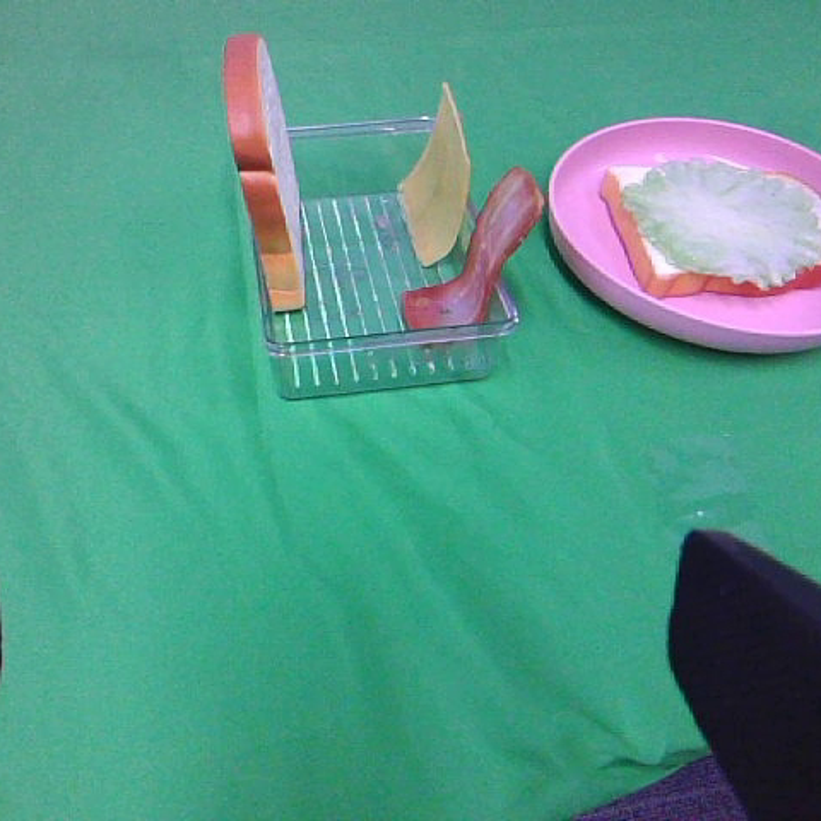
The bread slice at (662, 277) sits 430 millimeters from the gripper's fingertips.
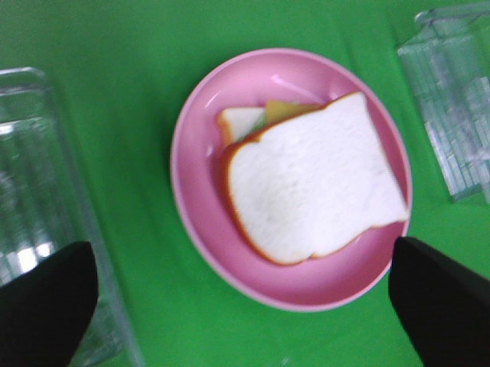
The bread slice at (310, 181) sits 172 millimeters from the gripper's fingertips.
